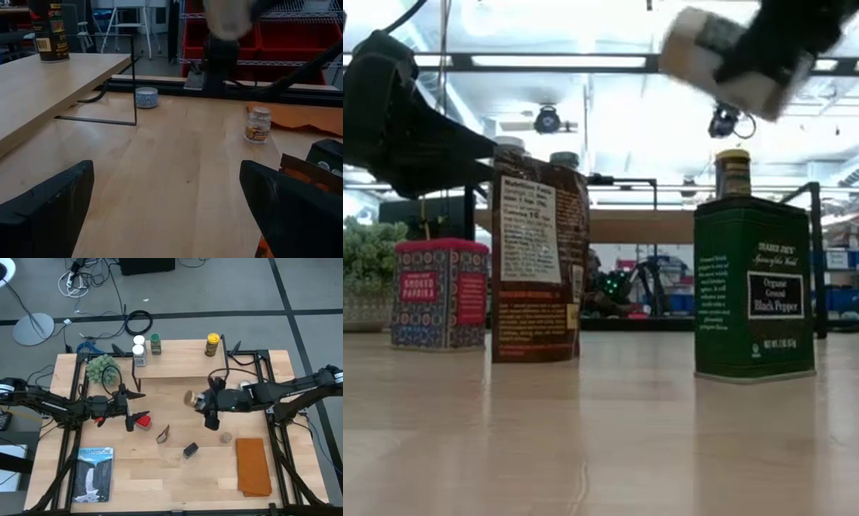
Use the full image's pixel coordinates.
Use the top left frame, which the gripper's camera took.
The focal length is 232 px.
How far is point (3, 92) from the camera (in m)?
0.26
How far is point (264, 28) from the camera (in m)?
1.81
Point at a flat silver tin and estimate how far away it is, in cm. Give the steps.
Location: (146, 97)
Endpoints: (136, 97), (158, 97)
Apparent size = 158 - 136 = 22 px
Physical size: about 5.6 cm
Depth = focal length * physical size / apparent size = 232 * 5.6 / 22 = 59.1 cm
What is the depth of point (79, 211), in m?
0.09
